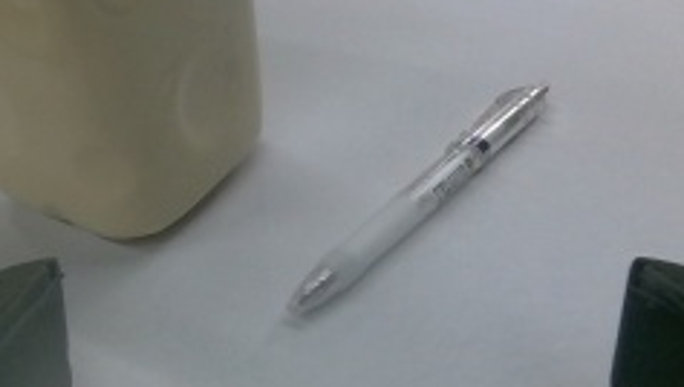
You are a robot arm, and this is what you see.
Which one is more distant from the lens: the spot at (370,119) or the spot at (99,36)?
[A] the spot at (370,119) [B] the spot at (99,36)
A
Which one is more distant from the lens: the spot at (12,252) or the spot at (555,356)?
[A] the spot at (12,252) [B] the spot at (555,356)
A
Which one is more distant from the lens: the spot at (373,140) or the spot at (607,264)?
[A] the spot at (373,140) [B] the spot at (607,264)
A
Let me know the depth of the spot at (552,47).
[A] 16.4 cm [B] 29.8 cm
B
